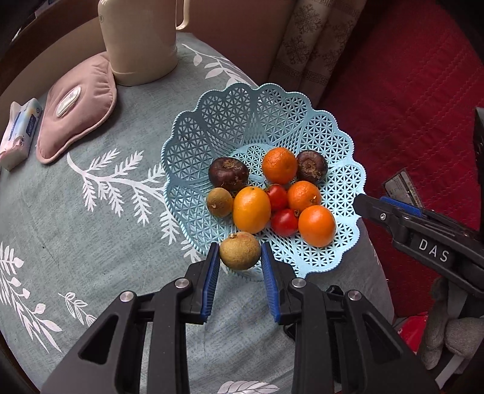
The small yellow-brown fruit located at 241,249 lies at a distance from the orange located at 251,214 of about 0.058 m.
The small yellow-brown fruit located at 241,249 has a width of 0.025 m.
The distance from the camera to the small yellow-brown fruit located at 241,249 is 0.109 m.
